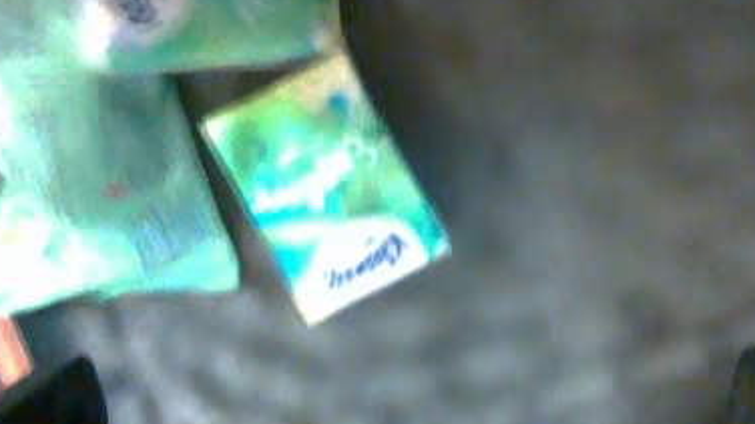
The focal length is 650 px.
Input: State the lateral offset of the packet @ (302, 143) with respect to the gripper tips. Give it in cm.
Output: 3.7 cm to the left
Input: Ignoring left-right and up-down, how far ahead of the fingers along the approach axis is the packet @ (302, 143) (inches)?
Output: 4.6 in
